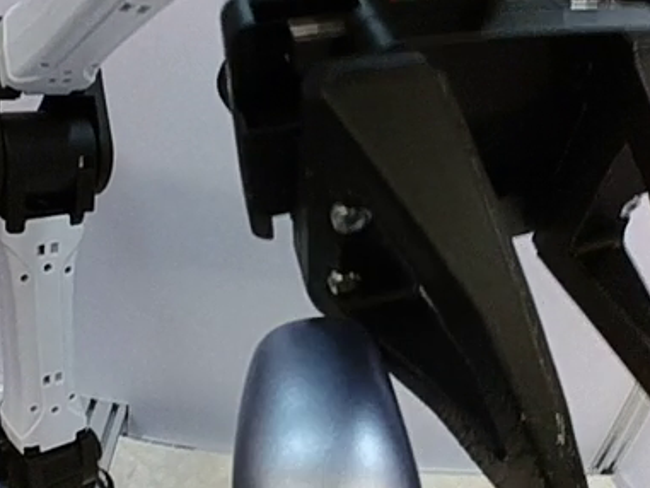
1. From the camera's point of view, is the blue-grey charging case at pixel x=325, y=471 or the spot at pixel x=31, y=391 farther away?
the spot at pixel x=31, y=391
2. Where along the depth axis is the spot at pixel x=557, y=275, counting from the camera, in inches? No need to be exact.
5 inches
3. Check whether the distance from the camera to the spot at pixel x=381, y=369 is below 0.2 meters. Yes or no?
yes
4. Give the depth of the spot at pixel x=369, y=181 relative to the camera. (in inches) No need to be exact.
3 inches
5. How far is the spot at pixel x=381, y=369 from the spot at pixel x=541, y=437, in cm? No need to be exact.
3 centimeters
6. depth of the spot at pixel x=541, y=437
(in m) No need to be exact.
0.07 meters
